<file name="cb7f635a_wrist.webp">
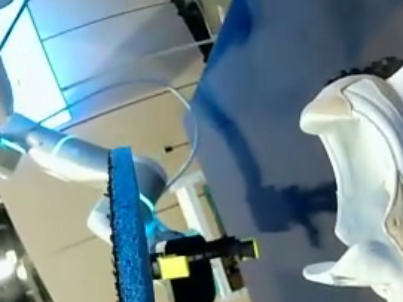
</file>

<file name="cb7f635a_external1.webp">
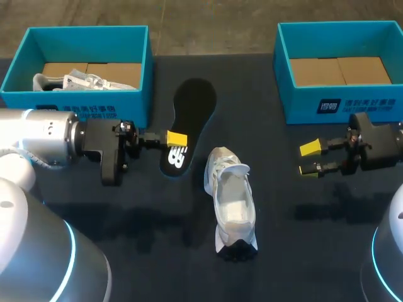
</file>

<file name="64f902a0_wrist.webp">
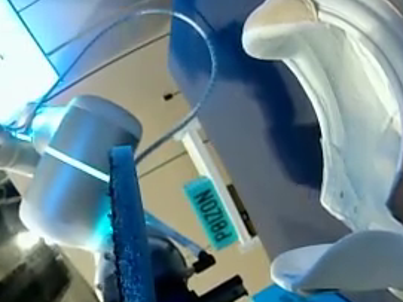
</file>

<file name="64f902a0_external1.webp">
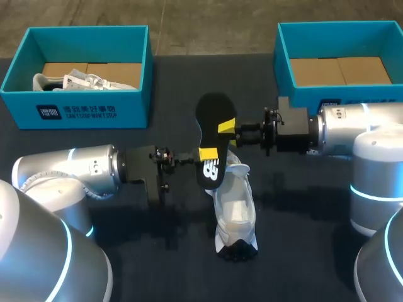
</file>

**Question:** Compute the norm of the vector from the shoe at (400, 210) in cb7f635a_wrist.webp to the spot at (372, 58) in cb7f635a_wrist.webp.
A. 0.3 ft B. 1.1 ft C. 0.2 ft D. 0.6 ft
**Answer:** D

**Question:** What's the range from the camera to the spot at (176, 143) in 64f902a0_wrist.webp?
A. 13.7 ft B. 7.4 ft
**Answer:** B

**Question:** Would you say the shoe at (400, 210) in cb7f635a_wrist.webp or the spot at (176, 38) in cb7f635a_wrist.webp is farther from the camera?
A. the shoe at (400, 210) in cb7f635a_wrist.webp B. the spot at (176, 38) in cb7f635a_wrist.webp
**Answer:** B

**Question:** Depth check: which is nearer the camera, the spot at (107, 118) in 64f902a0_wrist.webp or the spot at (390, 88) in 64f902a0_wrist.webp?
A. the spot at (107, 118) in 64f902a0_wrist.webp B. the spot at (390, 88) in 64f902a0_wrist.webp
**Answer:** B

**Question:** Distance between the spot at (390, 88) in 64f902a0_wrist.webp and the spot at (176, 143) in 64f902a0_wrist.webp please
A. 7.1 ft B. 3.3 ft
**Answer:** A

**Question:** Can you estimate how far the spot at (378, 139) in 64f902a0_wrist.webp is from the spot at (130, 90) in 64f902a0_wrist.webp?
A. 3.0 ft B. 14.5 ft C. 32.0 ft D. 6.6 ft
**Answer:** D

